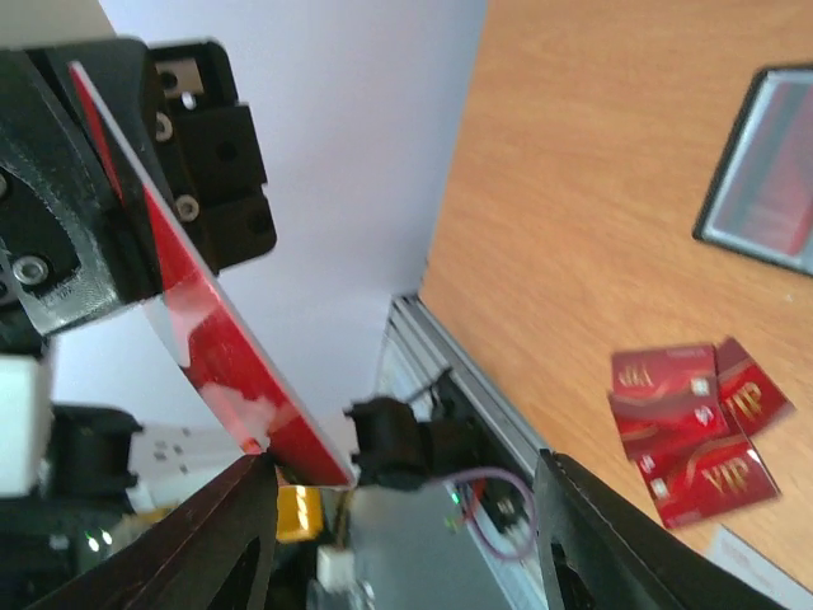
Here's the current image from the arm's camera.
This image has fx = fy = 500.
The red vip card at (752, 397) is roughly 0.031m across.
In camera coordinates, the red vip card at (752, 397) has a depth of 0.286m.
